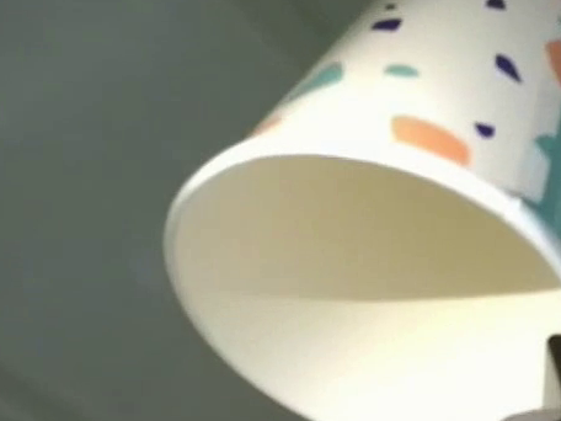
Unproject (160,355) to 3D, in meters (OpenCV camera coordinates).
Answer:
(-0.049, 0.060, 0.383)

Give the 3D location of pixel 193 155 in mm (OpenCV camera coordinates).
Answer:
(-35, -22, 390)

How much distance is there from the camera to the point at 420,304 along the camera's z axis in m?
0.208

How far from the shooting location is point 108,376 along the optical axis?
37.4cm

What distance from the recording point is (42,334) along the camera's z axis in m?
0.364

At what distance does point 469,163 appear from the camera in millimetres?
148

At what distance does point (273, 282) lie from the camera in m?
0.207

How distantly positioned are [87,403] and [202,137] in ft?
0.386

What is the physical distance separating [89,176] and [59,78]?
38 mm

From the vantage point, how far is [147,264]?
0.382 m

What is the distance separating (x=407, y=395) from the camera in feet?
0.660

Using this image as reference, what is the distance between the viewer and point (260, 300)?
205 mm

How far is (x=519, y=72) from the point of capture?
0.569ft

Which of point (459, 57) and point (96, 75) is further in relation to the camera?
point (96, 75)

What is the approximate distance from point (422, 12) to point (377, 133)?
48mm

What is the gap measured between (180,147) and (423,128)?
0.243 m

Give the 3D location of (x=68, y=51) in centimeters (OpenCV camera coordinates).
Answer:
(-7.9, -6.0, 36.8)

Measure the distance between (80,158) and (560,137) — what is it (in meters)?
0.242

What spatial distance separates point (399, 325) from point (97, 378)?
19.6 cm
